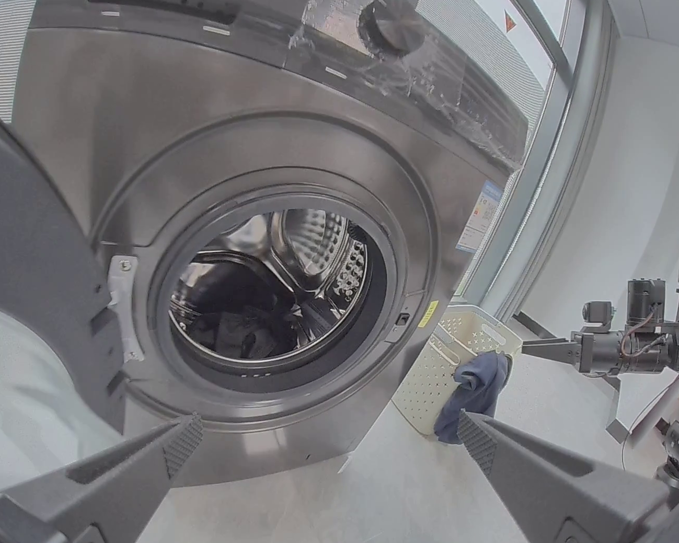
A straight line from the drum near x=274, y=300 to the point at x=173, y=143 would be 49.5cm long.
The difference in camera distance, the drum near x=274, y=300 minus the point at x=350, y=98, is 42.3cm.
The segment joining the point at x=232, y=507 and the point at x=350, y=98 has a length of 71.8cm.
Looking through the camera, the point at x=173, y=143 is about 18.1cm away.
